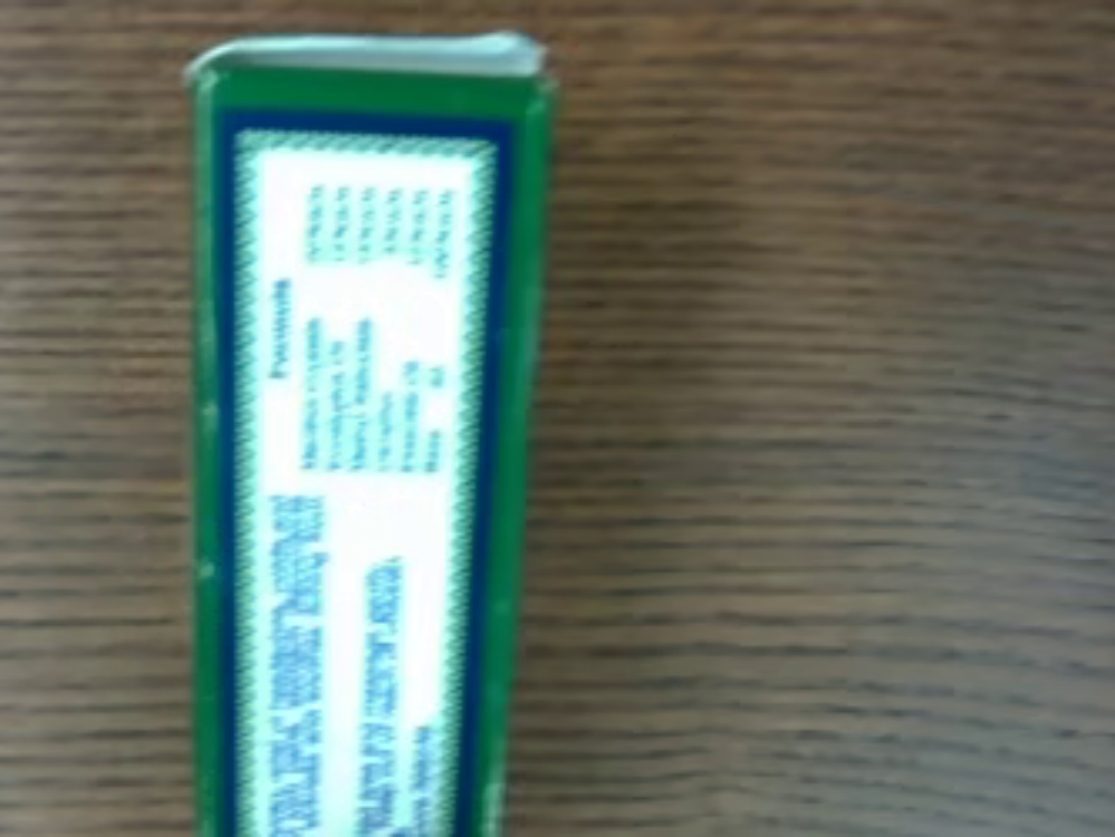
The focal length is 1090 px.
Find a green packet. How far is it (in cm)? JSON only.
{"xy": [369, 135], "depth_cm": 7.6}
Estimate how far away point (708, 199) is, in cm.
11.0
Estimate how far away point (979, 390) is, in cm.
11.5
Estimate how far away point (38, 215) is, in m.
0.11
